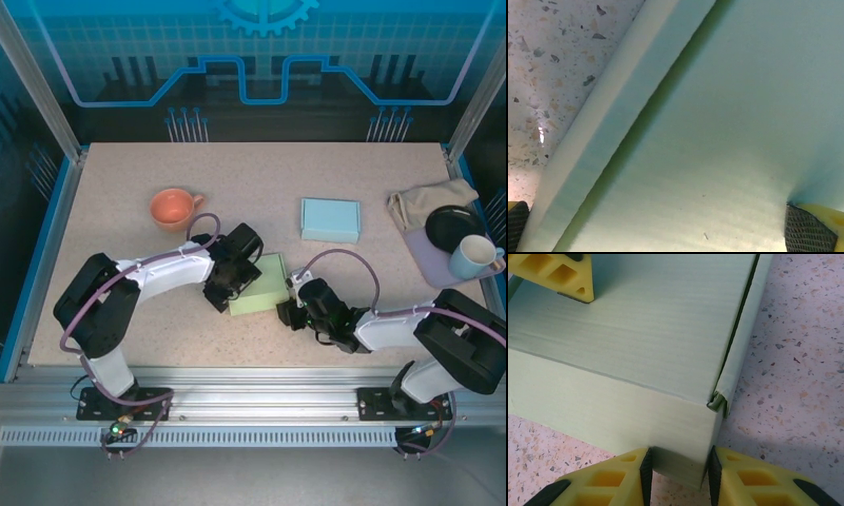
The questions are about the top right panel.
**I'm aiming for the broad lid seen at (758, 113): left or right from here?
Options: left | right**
right

